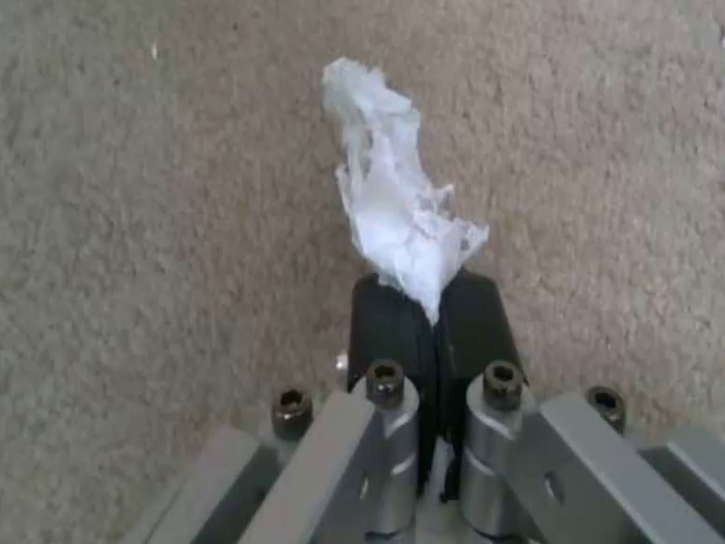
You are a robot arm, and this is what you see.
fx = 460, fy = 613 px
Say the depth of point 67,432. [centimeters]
11.7 cm.
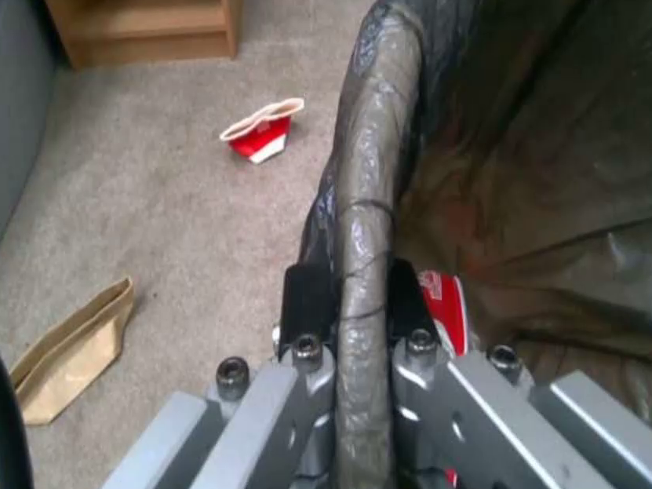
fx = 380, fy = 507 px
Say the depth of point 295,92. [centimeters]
85.0 cm.
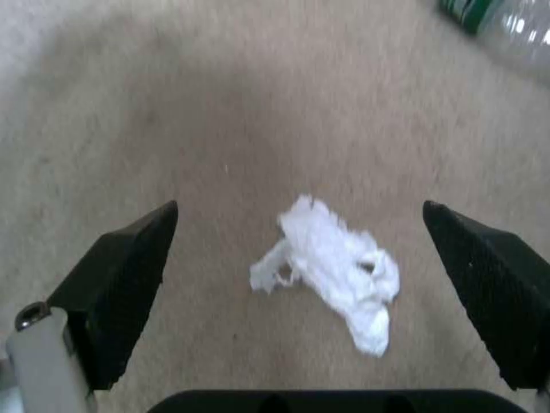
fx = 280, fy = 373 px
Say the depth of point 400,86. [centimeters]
24.2 cm.
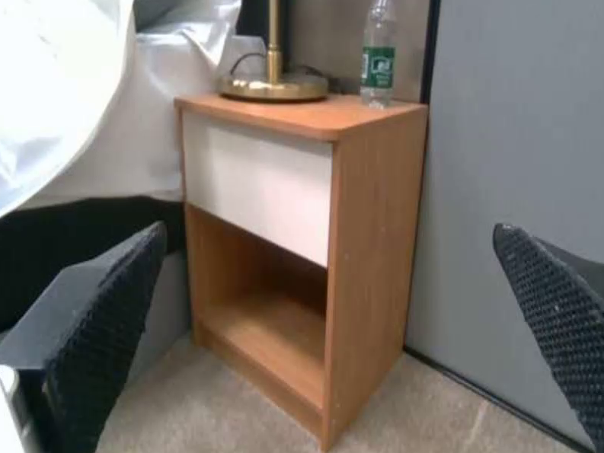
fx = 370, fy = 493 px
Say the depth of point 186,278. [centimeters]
85.3 cm.
